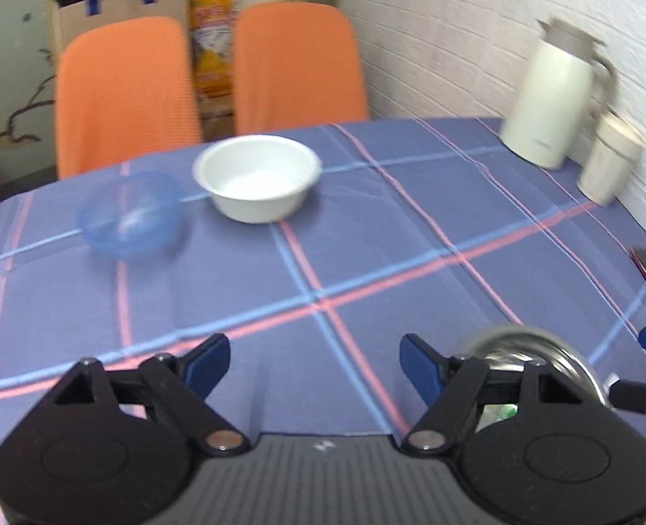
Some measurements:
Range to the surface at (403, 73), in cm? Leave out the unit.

91.1

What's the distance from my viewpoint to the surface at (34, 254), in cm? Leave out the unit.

26.6

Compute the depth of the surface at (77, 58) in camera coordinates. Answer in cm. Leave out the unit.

54.3

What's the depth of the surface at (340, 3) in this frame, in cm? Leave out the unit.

107.2

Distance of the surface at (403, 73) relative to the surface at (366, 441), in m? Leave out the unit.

1.069

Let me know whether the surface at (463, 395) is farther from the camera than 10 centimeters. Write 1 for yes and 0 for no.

0

